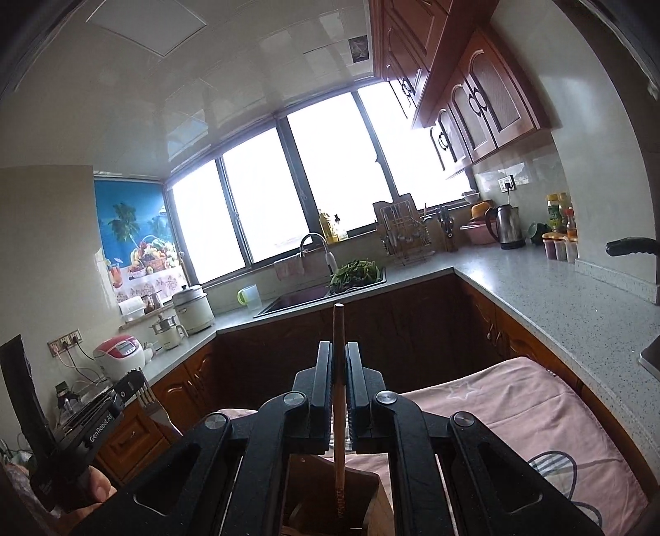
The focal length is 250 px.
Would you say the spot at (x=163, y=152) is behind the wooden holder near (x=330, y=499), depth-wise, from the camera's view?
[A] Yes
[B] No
[A] Yes
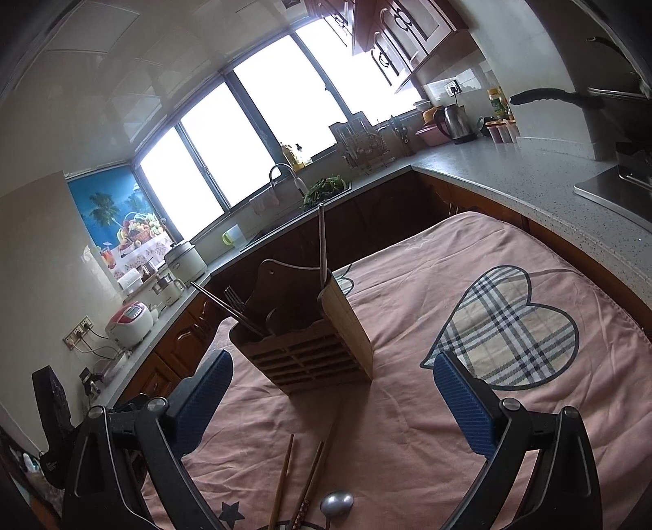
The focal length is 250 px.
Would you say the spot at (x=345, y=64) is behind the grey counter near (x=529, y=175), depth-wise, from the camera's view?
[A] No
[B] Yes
[B] Yes
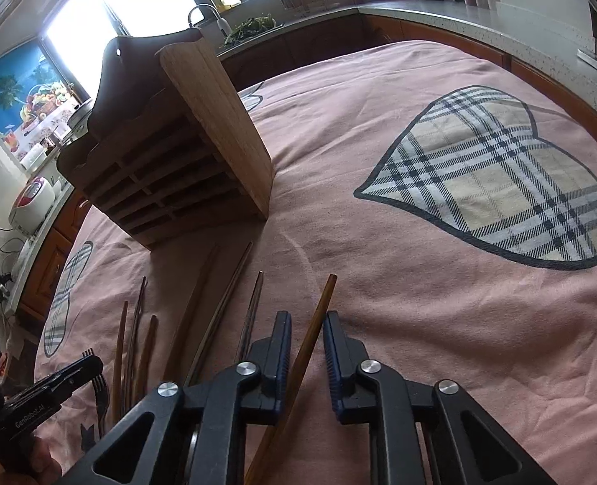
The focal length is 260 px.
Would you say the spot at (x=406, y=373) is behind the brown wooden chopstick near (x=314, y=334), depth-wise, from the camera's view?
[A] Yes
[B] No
[B] No
